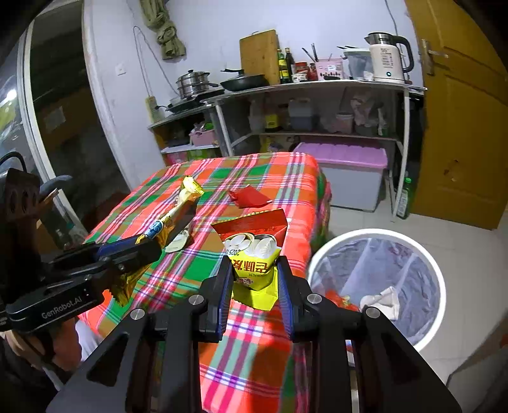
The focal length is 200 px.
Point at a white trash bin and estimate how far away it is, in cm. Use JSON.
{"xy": [360, 263], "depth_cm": 33.5}
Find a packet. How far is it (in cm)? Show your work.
Position in the image: (253, 238)
Endpoints: (247, 215), (266, 287)
Size in the image = √((266 - 247)² + (287 - 215)²) = 74 px
True size ≈ 4.5 cm
Depth = focal length · true size / size in the image = 200 · 4.5 / 74 = 12.2 cm
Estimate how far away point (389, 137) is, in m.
0.85
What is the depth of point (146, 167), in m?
1.43
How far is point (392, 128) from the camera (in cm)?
87.6
